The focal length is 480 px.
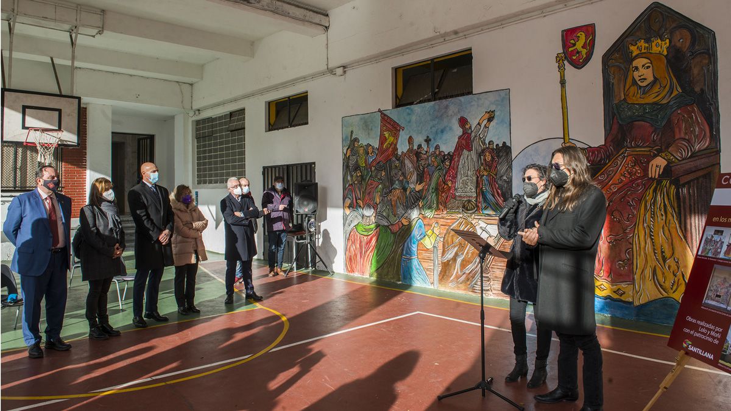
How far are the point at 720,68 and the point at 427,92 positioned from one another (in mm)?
3961

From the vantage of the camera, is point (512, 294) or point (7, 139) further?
point (7, 139)

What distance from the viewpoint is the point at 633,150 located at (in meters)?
5.58

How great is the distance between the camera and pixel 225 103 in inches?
497

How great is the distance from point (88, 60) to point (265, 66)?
419 centimetres

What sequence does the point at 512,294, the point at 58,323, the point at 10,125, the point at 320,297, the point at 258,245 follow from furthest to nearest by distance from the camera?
the point at 258,245, the point at 10,125, the point at 320,297, the point at 58,323, the point at 512,294

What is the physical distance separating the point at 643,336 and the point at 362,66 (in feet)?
20.4

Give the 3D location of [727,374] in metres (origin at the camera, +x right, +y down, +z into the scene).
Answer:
(2.96, 1.39, 3.96)

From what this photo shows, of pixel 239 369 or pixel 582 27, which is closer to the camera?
pixel 239 369

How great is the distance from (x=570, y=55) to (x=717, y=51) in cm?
155

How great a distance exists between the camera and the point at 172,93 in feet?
44.2

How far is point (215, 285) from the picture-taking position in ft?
26.8

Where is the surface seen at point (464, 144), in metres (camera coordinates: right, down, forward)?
(1.48, -0.92, 7.24)

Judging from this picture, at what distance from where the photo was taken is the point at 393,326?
5531 millimetres

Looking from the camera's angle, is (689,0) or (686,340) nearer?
(686,340)

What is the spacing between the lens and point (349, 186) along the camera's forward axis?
913cm

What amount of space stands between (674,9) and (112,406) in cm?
655

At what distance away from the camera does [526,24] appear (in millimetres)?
6520

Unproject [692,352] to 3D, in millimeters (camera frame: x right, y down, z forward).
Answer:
(2031, 915, 2996)

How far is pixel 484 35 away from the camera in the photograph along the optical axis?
6996 millimetres

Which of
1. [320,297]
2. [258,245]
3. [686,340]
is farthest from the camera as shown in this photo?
[258,245]

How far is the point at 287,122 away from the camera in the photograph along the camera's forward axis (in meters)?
10.8

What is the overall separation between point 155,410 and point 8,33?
9838mm
